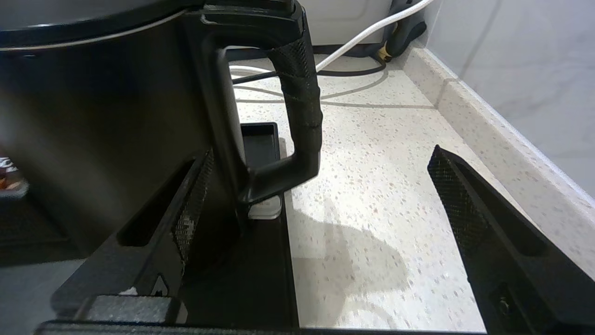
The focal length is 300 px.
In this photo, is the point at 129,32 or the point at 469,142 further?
the point at 469,142

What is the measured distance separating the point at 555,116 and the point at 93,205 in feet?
1.210

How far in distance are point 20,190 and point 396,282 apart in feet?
0.911

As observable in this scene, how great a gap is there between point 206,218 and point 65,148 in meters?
0.088

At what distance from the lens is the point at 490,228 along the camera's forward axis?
0.270 ft

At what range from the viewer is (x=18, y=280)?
22.5cm

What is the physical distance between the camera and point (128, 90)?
124mm

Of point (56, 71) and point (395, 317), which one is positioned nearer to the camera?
point (56, 71)

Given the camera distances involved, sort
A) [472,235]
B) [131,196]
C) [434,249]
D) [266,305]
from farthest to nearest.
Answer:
[434,249] > [266,305] > [131,196] > [472,235]

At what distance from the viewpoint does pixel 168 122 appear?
0.466 feet

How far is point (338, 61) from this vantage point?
0.486 meters

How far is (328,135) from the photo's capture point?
1.192ft

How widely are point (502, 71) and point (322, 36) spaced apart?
10.28 inches

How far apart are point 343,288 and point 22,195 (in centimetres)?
23.4

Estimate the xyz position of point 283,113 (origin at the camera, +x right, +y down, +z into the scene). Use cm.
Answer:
(-2.0, -7.5, 38.4)

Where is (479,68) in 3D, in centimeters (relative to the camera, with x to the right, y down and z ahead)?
(21.3, -12.2, 35.2)

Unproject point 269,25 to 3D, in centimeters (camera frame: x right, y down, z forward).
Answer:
(-1.3, -6.4, 13.1)

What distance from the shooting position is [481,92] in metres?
0.353

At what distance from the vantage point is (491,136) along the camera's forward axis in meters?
0.329

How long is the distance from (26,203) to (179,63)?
0.165 meters

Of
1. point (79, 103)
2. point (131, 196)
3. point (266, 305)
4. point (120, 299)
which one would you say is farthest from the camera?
point (266, 305)

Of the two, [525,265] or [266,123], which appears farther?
[266,123]

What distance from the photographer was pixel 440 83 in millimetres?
402
